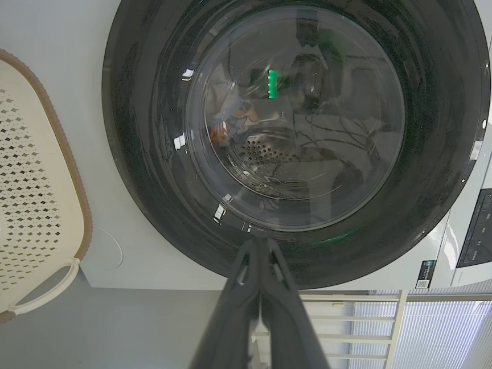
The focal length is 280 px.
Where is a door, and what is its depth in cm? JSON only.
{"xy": [142, 171], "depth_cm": 36.1}
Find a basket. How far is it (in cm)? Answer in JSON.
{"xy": [17, 188], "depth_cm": 39.4}
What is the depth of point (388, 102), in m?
0.342
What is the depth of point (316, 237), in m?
0.398
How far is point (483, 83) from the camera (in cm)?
27.6
